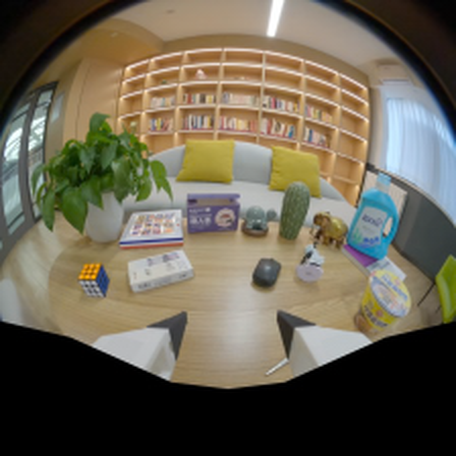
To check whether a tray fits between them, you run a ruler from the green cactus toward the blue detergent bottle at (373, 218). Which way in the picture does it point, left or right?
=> right
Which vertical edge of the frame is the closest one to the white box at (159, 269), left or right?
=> left
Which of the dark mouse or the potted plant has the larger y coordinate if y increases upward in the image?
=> the potted plant
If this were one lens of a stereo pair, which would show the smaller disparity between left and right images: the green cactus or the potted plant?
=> the green cactus
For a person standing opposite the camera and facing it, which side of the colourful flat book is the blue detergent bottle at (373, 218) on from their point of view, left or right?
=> left
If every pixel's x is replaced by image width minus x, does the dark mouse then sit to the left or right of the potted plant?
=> left
